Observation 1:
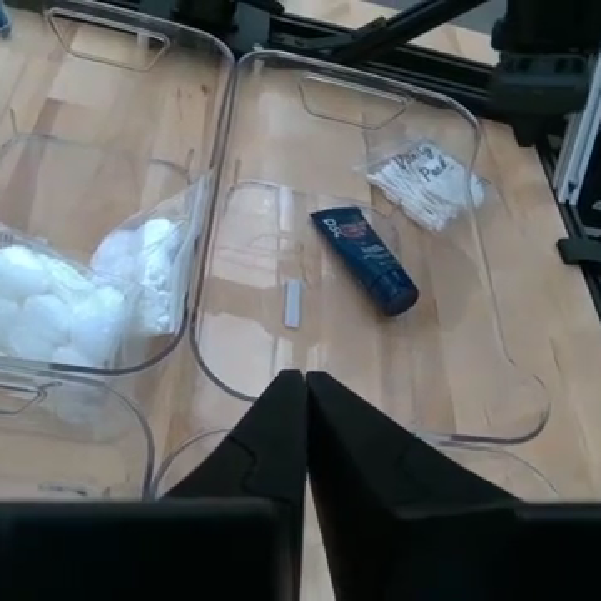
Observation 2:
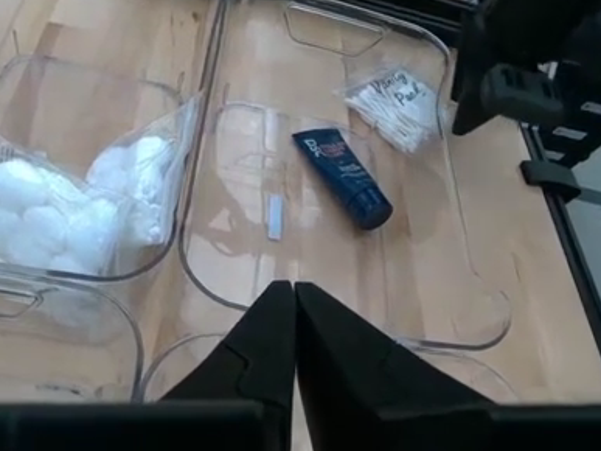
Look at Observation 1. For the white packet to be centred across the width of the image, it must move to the left.
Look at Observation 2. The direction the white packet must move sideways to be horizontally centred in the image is right.
